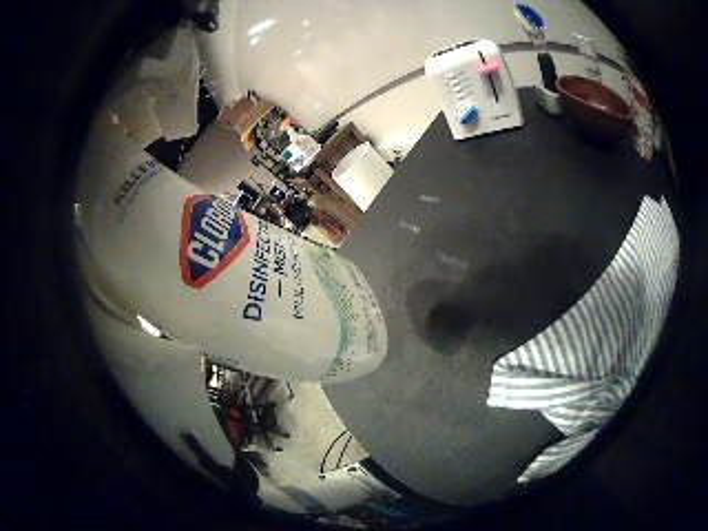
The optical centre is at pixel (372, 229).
> closest to cam between the surface at (346,215) and the surface at (381,193)?
the surface at (381,193)
> From where the camera is, is the surface at (344,180) the more distant one compared to the surface at (472,200)?
yes
> Does the surface at (450,198) lie farther from the camera than the surface at (521,211)?
yes
